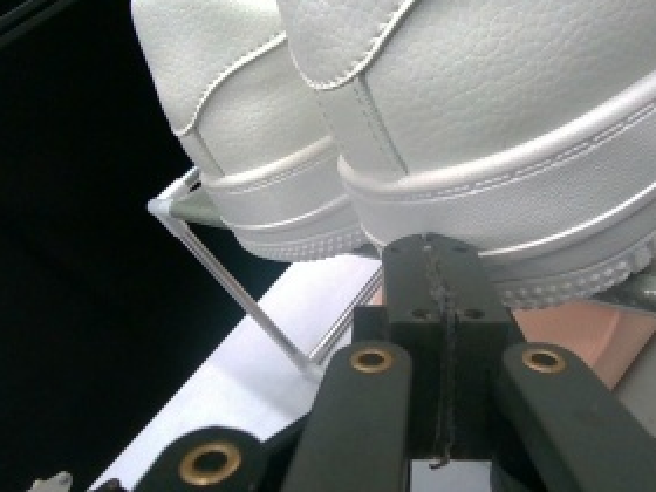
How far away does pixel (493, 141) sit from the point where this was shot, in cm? 9.1
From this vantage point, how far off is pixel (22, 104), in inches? 40.1
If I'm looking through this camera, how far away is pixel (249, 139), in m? 0.158
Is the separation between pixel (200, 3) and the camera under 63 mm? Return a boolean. false
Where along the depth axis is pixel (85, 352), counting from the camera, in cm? 118.0
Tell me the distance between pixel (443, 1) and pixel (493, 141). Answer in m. 0.025
